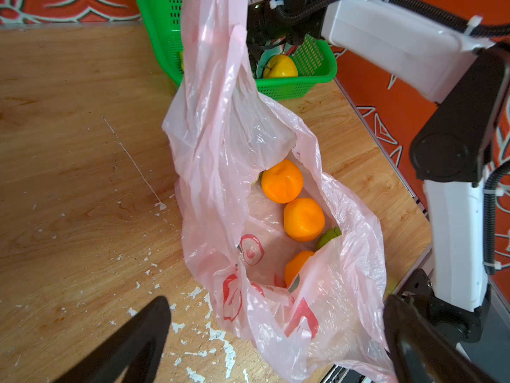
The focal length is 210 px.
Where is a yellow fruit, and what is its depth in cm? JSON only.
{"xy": [281, 67], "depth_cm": 43.9}
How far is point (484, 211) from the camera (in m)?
0.246
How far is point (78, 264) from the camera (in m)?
0.281
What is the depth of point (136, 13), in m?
0.447
